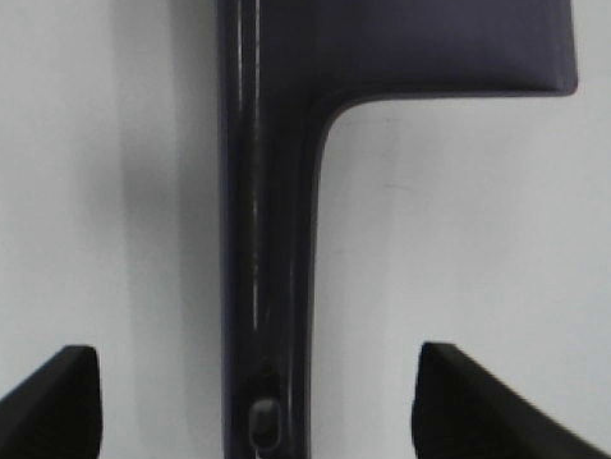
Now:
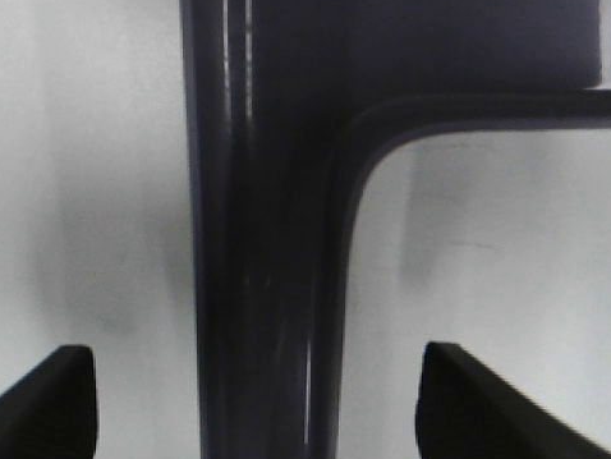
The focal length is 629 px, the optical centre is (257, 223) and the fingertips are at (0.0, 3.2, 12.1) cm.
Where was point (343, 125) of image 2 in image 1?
[310, 106]
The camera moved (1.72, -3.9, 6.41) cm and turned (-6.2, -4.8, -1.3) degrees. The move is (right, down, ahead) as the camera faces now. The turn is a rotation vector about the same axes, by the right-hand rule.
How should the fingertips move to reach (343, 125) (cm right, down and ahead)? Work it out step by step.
In image 1: (310, 106)
Lens distortion: small
Without the rotation = (310, 106) rotated by (6.2, 4.8, 1.3) degrees = (369, 34)
Shift in y = 34 − 125 = -91 px
Pixels from centre = 34 − 223 = -189 px
Depth = (focal length × move down − pixels from centre × move ahead) ÷ shift = (629 × (-3.9) − (-189) × 6.41) ÷ (-91) = (-2453.1 − (-1211.49)) ÷ (-91) = -1241.61 ÷ (-91) = 13.6 cm
Right of the camera = (x − centre x) × depth ÷ focal length = (343 − 257) × 13.6 ÷ 629 = 1.9 cm
Down from the camera = (y − centre y) × depth ÷ focal length = (125 − 223) × 13.6 ÷ 629 = -2.1 cm
Offset = (right, down, depth) − fingertips = (1.9, -2.1, 13.6) − (0.0, 3.2, 12.1) = (1.9, -5.3, 1.5) cm
Between the fingers? no
